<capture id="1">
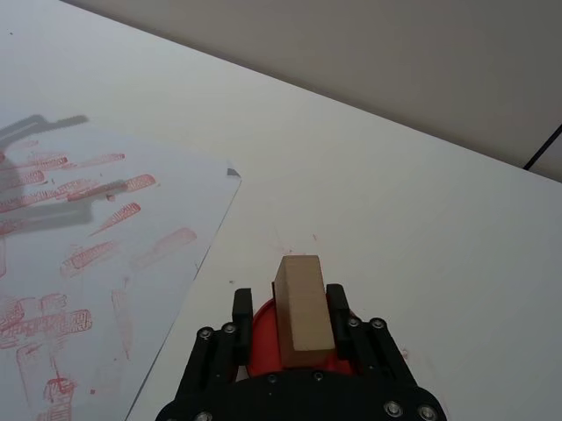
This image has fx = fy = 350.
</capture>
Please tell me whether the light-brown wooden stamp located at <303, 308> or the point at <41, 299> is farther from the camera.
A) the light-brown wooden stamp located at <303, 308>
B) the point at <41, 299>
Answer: B
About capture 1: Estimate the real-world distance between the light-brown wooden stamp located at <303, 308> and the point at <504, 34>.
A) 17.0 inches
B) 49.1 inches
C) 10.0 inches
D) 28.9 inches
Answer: C
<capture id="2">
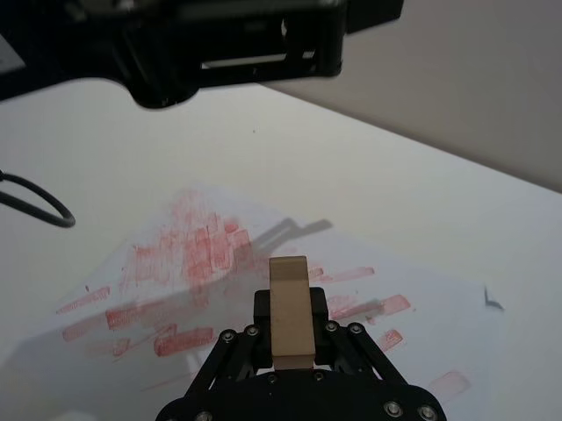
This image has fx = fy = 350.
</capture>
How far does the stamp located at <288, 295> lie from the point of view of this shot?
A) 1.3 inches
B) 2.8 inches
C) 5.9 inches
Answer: C
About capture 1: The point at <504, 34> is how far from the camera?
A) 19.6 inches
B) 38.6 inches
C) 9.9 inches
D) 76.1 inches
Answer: C
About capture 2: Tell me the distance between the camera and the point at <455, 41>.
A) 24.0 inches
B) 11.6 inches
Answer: B
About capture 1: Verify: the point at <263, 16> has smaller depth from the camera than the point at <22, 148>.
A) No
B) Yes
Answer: A
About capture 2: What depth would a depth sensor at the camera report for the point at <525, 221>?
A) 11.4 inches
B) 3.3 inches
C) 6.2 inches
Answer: A
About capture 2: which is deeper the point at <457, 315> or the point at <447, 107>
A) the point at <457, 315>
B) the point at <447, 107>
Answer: B
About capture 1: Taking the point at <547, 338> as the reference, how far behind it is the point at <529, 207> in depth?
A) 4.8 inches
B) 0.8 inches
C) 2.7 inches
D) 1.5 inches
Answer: C
